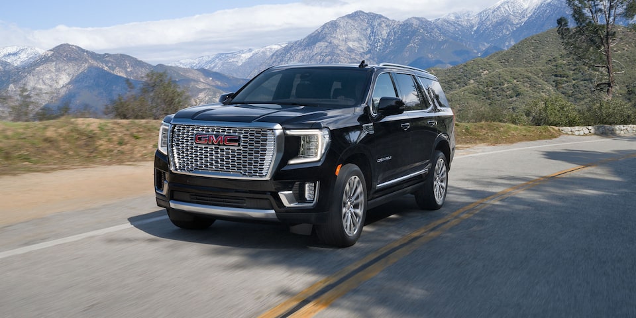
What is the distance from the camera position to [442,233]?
7.05 m

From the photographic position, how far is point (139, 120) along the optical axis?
16.3 meters

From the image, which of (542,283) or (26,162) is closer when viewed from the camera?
(542,283)

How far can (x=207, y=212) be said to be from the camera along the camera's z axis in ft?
19.0

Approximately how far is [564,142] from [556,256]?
21222 millimetres

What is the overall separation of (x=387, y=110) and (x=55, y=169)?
26.6 feet

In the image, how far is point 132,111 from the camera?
1873 cm

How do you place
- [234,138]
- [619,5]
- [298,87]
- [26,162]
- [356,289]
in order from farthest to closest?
1. [619,5]
2. [26,162]
3. [298,87]
4. [234,138]
5. [356,289]

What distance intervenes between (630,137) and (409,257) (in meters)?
29.2

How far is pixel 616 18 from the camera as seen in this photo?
1683 inches

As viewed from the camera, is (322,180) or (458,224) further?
(458,224)

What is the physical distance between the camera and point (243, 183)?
568 centimetres

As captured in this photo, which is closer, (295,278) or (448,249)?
(295,278)

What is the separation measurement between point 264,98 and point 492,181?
6.37 m

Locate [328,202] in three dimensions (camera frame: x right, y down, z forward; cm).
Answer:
(10, 41, 580)

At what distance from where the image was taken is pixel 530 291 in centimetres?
485

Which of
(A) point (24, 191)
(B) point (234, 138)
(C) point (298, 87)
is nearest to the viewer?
(B) point (234, 138)

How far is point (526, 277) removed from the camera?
5246 millimetres

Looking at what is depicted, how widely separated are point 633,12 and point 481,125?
2228cm

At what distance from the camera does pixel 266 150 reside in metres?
5.64

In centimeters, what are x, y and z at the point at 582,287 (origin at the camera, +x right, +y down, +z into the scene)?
(216, 105, 499)

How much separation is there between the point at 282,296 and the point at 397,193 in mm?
3155

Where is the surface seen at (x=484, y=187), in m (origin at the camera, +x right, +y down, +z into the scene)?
(3.03, 0.51, 11.10)
